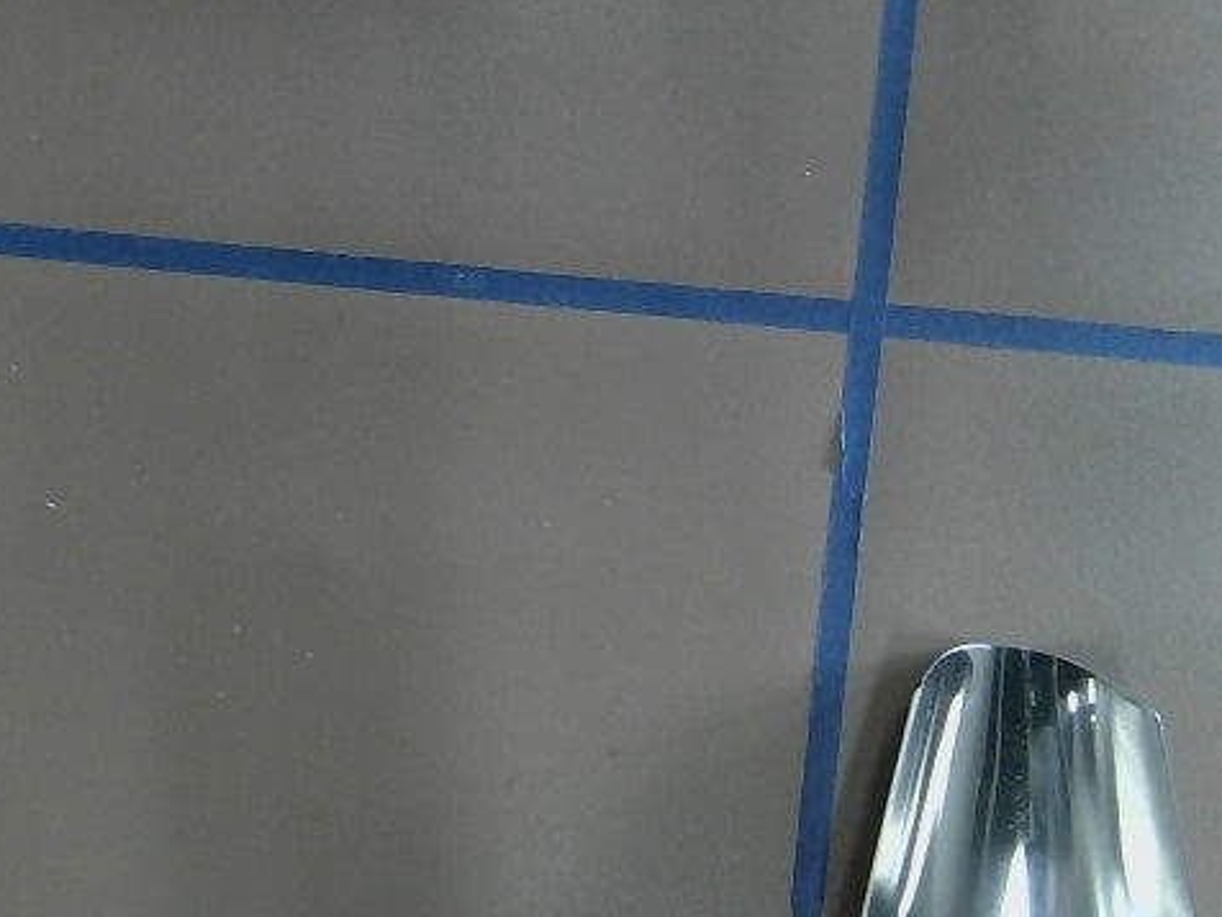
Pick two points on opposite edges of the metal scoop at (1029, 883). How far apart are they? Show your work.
Real size ≈ 9.1 cm
Edge pixels: (869, 883), (1187, 883)
Size in pixels = 1187 - 869 = 318 px
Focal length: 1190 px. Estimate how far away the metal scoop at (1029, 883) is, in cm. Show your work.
Distance = focal length · real size / size in pixels = 1190 · 9.1 / 318 = 34.1 cm
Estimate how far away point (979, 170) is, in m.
0.350
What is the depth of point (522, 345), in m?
0.355
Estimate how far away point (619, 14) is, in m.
0.352
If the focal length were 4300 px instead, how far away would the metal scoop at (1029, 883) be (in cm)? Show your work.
Distance = focal length · real size / size in pixels = 4300 · 9.1 / 318 = 123.1 cm
